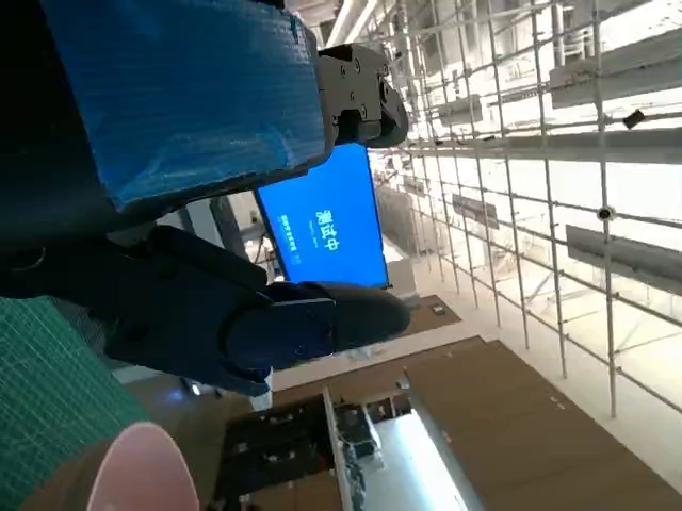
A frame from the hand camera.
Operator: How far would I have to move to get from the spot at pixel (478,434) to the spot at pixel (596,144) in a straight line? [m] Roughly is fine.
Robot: 2.0
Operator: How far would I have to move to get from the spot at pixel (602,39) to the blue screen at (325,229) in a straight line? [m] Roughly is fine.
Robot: 2.3
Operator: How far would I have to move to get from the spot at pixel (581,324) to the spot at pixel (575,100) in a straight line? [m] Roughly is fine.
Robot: 1.7
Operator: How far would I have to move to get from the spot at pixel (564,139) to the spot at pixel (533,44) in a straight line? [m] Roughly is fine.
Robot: 0.7
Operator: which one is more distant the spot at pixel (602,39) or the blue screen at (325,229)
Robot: spot at pixel (602,39)
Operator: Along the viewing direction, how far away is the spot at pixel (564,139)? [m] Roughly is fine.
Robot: 2.9
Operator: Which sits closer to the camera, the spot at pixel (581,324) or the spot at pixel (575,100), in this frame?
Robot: spot at pixel (575,100)
